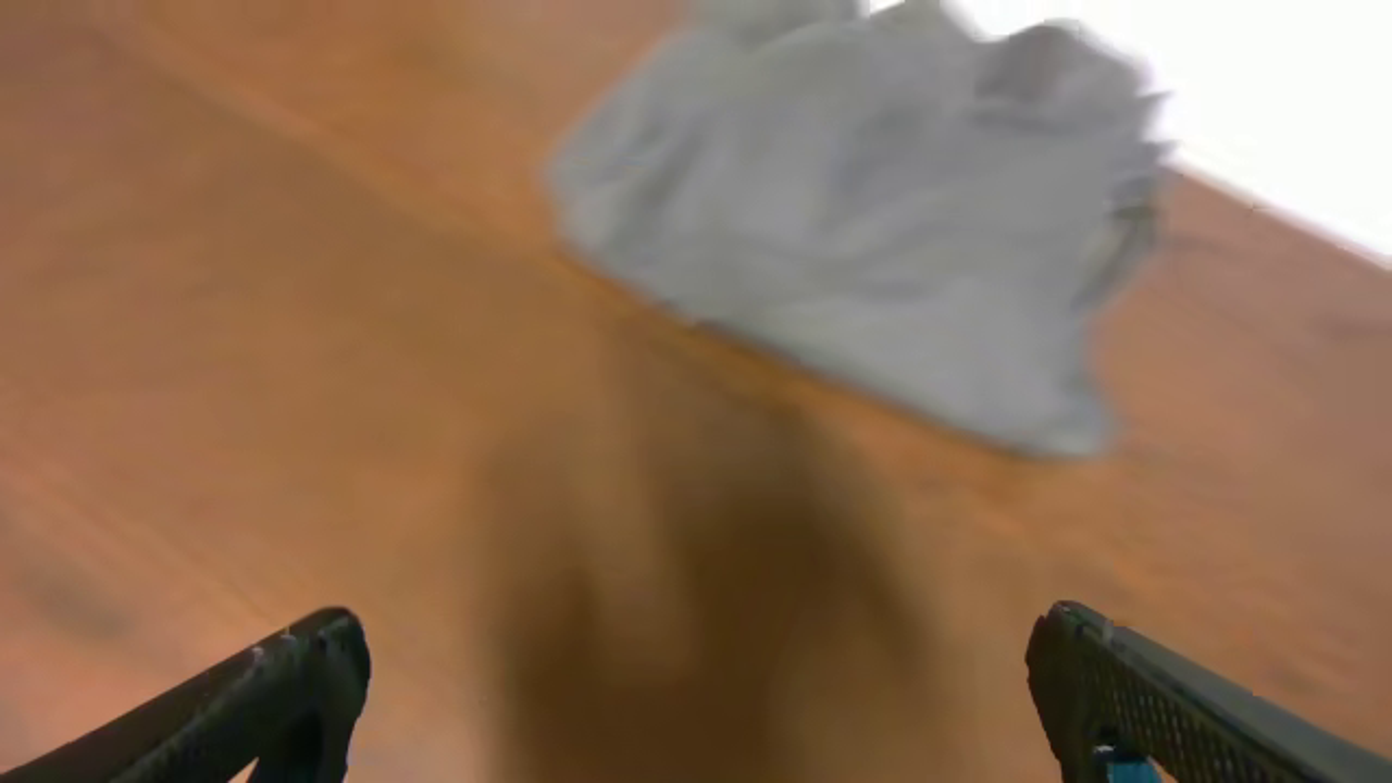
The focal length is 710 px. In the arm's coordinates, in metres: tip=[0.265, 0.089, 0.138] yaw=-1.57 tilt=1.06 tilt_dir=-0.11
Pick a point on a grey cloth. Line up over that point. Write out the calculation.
Grey cloth: pixel (853, 181)
Spot straight below the gripper: (597, 768)
Error right in the image ~ 0.094 m
Error up in the image ~ 0.245 m
Image right, in the arm's axes = (cos(yaw), sin(yaw)) = (cos(-1.57), sin(-1.57)) = (0.001, -1.000)
Image up, in the arm's axes = (-sin(yaw), cos(yaw)) = (1.000, 0.001)
Move = error right * image right + error up * image up = 0.094 * (0.001, -1.000) + 0.245 * (1.000, 0.001) = (0.245, -0.094) m
New position = tip + move = (0.265, 0.089) + (0.245, -0.094) = (0.510, -0.005) m
Distance to move = sqrt(0.245**2 + (-0.094)**2) = 0.262 m
Lined up to begin with (within 0.02 m)? 0.262 >= 0.02, so no
